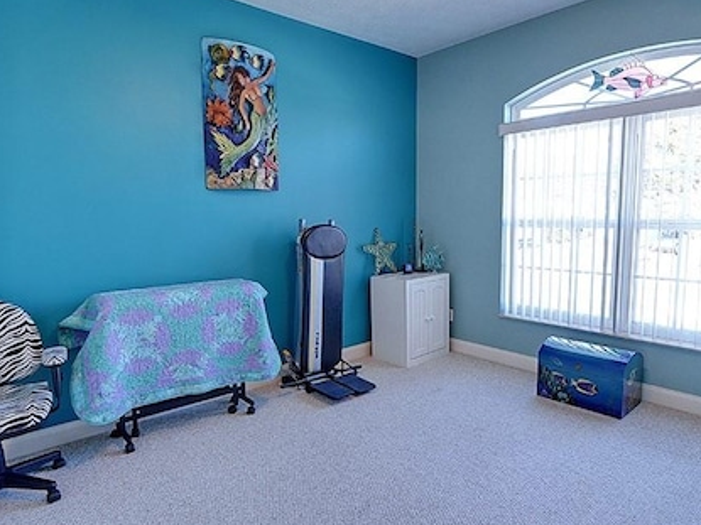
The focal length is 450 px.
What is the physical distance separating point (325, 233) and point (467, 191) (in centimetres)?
150

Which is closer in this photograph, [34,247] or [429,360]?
[34,247]

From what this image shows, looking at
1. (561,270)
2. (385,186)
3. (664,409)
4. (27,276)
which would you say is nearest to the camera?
(27,276)

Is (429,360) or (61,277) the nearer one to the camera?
(61,277)

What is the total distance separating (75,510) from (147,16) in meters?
2.79

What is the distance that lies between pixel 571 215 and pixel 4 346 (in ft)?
12.2

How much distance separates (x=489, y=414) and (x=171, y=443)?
200cm

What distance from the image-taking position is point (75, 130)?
8.59 ft

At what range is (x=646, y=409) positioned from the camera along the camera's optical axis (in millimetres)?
2980

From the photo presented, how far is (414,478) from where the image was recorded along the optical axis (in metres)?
2.25

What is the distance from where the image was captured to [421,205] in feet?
14.8

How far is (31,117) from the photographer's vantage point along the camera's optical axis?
2483mm

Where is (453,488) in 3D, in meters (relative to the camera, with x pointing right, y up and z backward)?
(0.50, -1.10, -2.16)

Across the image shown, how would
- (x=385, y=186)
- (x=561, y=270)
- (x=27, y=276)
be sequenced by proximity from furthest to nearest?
(x=385, y=186) > (x=561, y=270) > (x=27, y=276)

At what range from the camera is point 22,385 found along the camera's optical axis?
2324 millimetres

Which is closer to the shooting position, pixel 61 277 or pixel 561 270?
pixel 61 277

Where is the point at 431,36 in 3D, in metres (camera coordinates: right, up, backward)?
(0.70, 1.95, -3.84)

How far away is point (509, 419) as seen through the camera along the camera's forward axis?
2877 millimetres

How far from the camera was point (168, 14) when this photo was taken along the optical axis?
2905 millimetres

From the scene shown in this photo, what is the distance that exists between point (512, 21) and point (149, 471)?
13.1ft

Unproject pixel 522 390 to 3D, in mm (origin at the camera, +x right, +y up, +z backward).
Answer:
(1297, -965, -3339)

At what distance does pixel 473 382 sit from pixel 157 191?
2710mm

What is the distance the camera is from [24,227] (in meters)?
2.49
